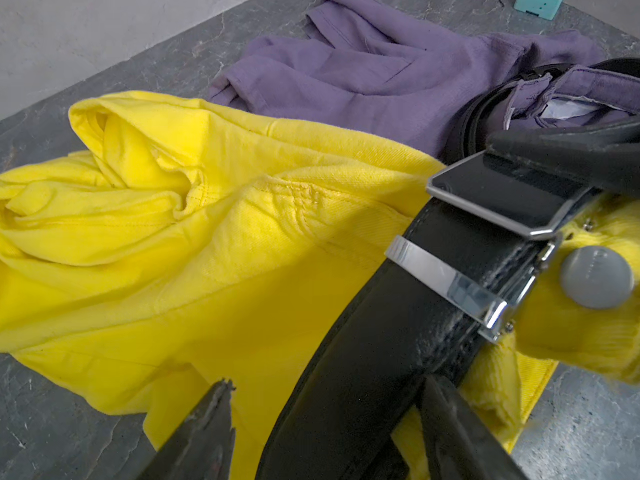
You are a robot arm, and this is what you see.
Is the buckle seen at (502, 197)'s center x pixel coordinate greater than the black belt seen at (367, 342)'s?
Yes.
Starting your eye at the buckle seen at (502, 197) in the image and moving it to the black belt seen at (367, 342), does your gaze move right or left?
Left.
